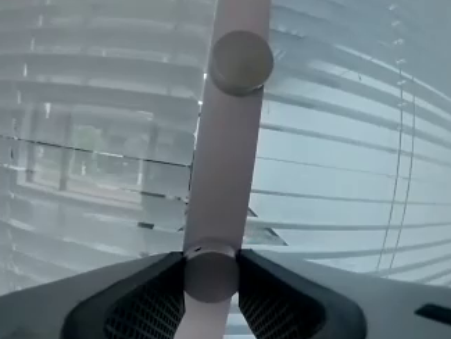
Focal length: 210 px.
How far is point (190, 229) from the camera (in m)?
0.11
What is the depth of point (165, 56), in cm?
14.8
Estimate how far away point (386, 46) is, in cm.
16.2
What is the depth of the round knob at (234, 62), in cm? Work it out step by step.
True span ≈ 2.9 cm
Edge pixels: (211, 59), (272, 68)
Apparent span = sqrt((272 - 211)^2 + (68 - 59)^2) = 62 px
Depth = focal length * true span / apparent span = 210 * 2.9 / 62 = 9.8 cm
